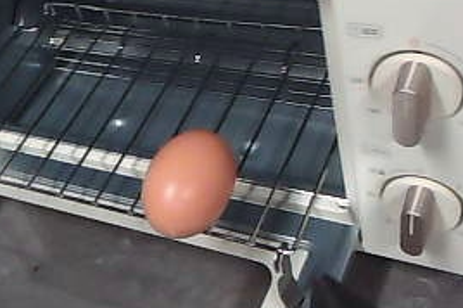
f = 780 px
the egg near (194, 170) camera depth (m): 0.37
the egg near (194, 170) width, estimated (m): 0.04
